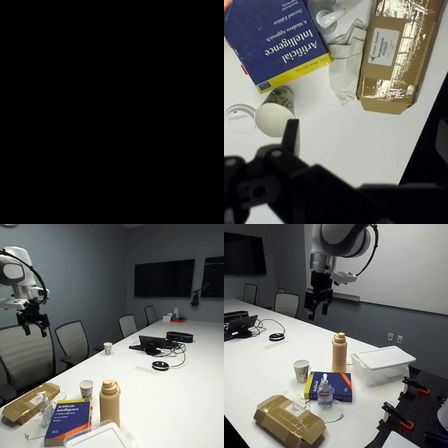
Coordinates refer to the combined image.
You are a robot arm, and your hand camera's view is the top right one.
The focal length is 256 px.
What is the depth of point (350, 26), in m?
0.573
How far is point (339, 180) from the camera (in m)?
0.090
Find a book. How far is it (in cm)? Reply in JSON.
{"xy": [265, 30], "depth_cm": 52.8}
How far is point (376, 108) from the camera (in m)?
0.611
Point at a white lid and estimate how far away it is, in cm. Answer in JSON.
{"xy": [240, 119], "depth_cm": 66.0}
